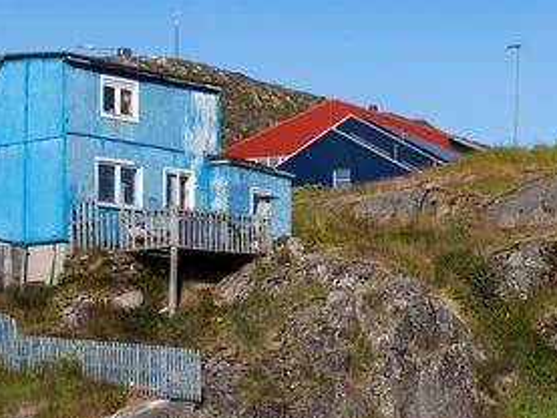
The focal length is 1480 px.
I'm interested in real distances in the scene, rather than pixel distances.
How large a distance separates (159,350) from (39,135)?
11991 mm

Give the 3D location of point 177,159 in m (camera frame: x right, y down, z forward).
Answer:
(-3.41, -1.68, 50.96)

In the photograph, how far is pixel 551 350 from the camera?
1835 inches

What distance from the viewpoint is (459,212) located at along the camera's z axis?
188 feet

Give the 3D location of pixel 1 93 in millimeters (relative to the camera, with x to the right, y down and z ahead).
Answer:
(-9135, -3832, 49761)

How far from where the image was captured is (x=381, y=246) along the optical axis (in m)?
49.0

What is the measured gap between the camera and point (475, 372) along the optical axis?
44.3m

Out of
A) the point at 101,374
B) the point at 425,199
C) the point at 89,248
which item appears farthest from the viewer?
the point at 425,199

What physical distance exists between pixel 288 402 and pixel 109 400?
16.3ft

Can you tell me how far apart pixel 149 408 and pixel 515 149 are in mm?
30687

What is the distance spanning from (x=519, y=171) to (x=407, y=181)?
16.5ft

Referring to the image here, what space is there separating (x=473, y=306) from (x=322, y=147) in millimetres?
26798

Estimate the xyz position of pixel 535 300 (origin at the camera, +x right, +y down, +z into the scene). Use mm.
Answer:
(8360, 2990, 47939)

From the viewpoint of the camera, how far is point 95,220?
153 feet

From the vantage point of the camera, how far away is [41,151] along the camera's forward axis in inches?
1891

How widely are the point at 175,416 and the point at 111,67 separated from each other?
1592cm

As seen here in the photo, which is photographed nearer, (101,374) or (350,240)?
(101,374)

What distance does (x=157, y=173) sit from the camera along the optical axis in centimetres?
5018

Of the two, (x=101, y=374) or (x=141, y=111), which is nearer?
(x=101, y=374)

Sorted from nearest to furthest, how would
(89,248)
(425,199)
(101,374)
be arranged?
(101,374) → (89,248) → (425,199)

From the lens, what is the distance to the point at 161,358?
128 feet

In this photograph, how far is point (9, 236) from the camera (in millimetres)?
48419
